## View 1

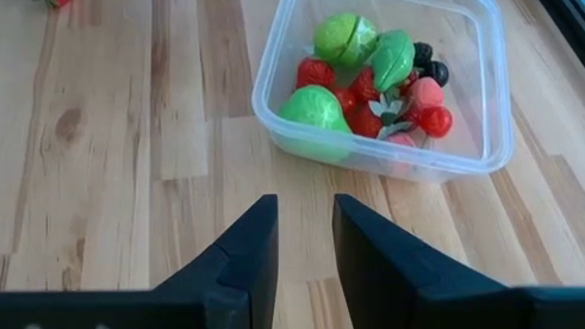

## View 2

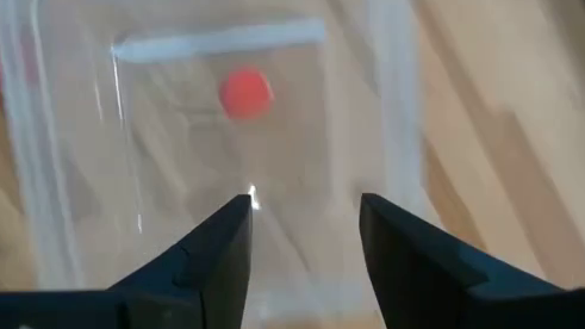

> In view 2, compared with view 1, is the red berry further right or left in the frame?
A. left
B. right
A
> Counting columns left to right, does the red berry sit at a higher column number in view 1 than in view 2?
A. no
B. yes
B
